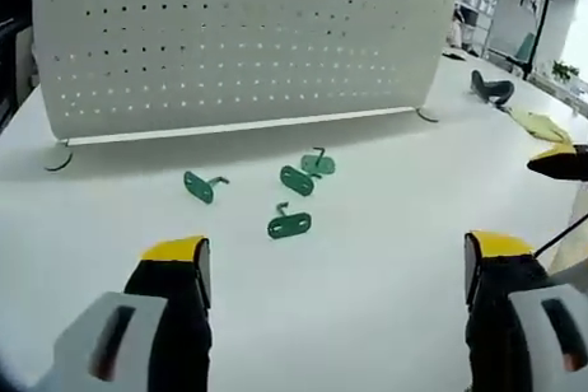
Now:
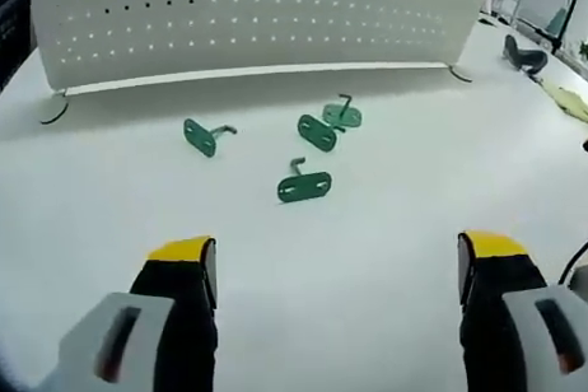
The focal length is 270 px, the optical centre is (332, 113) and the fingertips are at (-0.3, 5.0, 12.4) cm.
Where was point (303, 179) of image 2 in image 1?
[287, 219]
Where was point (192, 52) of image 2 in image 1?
[184, 111]
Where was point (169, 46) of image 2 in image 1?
[164, 106]
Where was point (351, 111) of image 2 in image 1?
[325, 160]
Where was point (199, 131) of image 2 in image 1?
[198, 182]
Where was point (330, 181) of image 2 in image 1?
[309, 220]
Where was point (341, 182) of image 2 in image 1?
[322, 222]
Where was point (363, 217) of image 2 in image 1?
[341, 248]
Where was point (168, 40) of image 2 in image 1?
[163, 100]
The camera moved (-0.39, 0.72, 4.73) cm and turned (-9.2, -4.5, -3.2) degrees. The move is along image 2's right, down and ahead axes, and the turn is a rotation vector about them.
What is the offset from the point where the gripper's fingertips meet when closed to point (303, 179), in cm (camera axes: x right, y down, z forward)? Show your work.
Match in image 1: (287, 219)
Lens distortion: too large to triangulate
Estimated depth ≈ 20.3 cm
Right of the camera ≈ -2.3 cm
Down from the camera ≈ 5.1 cm
Offset = (right, down, depth) − fingertips = (-2.3, 5.1, 20.3) − (-0.3, 5.0, 12.4) = (-2.0, 0.1, 7.9) cm
Is that point where the fingertips would close? no
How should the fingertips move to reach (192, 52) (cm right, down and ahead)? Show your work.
Match in image 1: (184, 111)
Lens distortion: too large to triangulate
Estimated depth ≈ 28.7 cm
Right of the camera ≈ -16.7 cm
Down from the camera ≈ -7.2 cm
Offset = (right, down, depth) − fingertips = (-16.7, -7.2, 28.7) − (-0.3, 5.0, 12.4) = (-16.4, -12.2, 16.3) cm
Is that point where the fingertips would close? no
